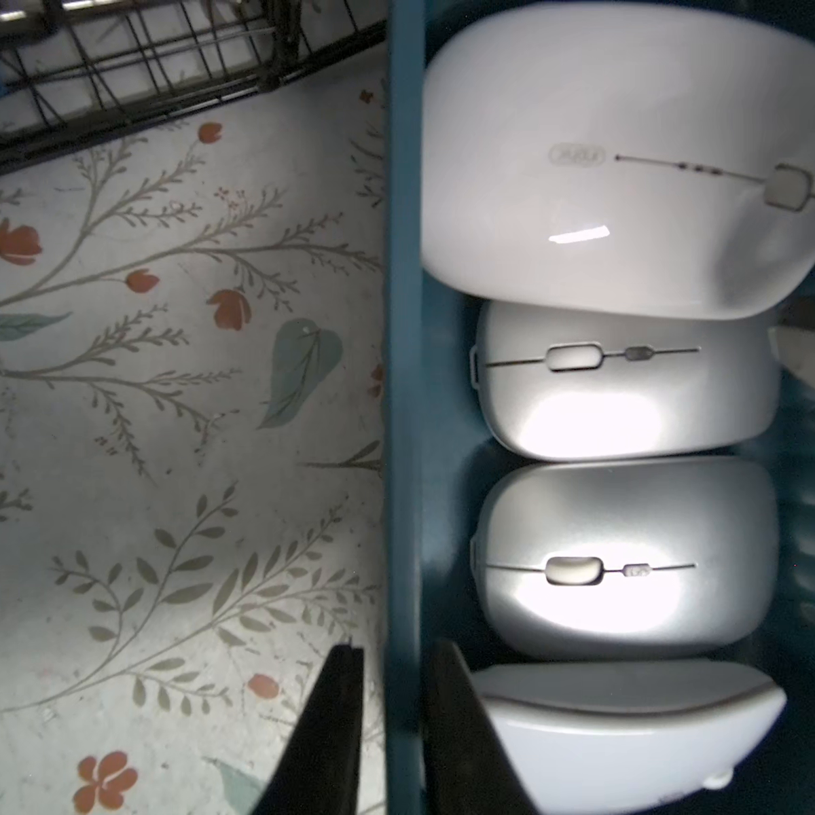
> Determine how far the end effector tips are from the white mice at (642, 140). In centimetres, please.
11.9cm
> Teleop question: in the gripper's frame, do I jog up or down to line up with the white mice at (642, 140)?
up
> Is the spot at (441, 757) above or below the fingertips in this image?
below
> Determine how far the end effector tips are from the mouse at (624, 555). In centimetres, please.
7.5cm
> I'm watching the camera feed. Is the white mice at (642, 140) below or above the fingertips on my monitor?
above
